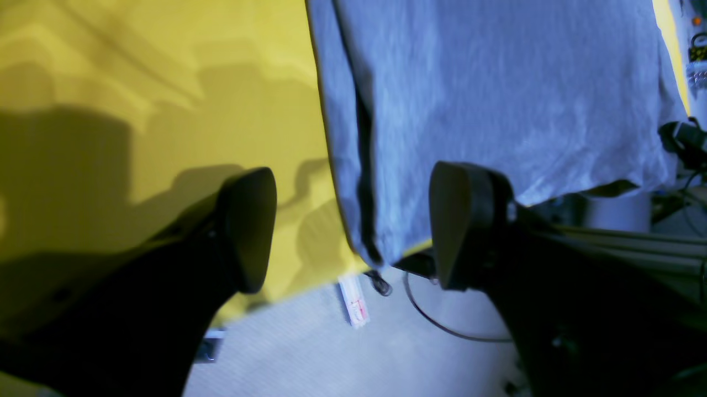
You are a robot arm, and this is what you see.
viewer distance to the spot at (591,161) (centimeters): 32.1
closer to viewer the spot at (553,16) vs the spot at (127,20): spot at (127,20)
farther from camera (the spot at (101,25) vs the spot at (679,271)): spot at (679,271)
